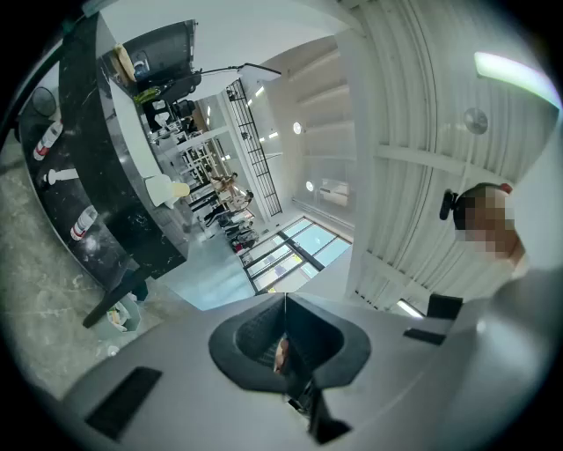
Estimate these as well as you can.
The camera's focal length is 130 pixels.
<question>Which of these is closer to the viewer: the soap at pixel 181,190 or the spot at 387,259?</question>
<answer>The soap at pixel 181,190 is the nearer one.</answer>
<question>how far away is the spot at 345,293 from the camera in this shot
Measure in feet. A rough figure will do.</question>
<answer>Looks like 12 feet.</answer>
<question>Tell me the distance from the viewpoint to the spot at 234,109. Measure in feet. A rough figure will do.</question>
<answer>The camera is 16 feet from the spot at 234,109.</answer>
